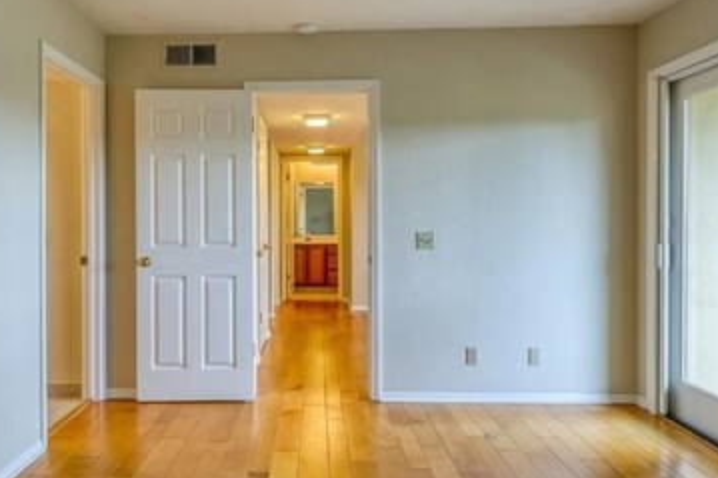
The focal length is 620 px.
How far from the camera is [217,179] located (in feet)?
13.4

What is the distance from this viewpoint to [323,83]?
415 cm

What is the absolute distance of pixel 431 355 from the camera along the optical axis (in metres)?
4.25

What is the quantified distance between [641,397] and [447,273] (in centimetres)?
147

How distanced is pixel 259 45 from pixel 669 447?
3383mm

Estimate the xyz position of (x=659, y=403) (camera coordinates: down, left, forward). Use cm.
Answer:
(100, -182, 410)

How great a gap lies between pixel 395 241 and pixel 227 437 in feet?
5.40

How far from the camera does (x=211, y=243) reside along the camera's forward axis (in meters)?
4.08

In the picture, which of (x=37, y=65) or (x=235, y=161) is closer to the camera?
(x=37, y=65)

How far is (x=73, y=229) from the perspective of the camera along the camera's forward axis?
4.20 meters

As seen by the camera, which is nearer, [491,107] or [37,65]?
[37,65]

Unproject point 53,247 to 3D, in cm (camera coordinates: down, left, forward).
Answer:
(6, 218, 422)

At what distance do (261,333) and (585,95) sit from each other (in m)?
3.44

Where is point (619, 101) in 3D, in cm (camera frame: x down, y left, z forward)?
(-91, -167, 427)

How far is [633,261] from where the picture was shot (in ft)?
14.1

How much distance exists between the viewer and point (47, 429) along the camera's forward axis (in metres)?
3.23

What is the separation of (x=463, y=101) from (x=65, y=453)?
3.18m

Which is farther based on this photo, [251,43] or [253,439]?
[251,43]

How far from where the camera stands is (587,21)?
4111mm

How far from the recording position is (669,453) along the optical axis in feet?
11.3

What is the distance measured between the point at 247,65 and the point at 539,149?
2018 millimetres
